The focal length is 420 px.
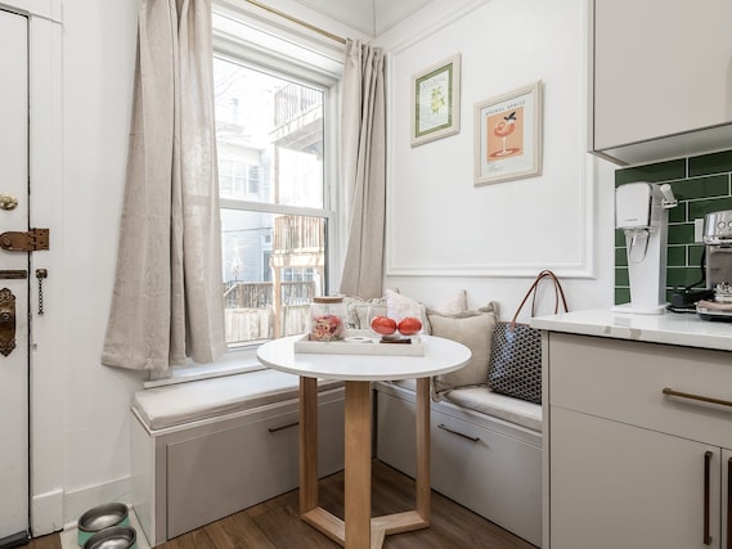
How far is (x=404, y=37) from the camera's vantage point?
8.59 ft

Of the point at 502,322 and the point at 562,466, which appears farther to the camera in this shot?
the point at 502,322

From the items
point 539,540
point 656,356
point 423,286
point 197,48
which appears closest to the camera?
point 656,356

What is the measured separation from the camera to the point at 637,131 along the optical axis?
1.38 m

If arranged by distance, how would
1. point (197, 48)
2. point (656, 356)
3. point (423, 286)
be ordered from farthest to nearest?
1. point (423, 286)
2. point (197, 48)
3. point (656, 356)

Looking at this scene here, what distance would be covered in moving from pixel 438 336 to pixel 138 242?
1435mm

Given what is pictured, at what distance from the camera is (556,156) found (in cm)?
194

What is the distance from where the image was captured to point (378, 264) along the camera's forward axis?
274cm

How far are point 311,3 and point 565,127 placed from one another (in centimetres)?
165

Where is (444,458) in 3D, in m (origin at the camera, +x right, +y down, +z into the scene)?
(0.36, 0.85, 1.95)

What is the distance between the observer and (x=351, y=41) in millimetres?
2604

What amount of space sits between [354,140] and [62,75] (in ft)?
4.92

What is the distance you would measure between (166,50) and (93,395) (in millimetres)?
1554

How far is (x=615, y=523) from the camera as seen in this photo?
1.16m

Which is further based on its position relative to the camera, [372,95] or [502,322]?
[372,95]

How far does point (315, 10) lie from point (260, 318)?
6.19 feet

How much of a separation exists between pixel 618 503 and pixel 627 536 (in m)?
0.08

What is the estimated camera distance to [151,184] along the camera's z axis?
5.86 ft

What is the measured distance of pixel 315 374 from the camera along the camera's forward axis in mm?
1252

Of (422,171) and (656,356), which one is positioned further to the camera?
(422,171)

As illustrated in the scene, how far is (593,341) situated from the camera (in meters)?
1.18

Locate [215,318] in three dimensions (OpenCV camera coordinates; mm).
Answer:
(-737, 213, 2011)

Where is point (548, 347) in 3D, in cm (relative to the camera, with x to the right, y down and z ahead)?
(55, 22, 128)
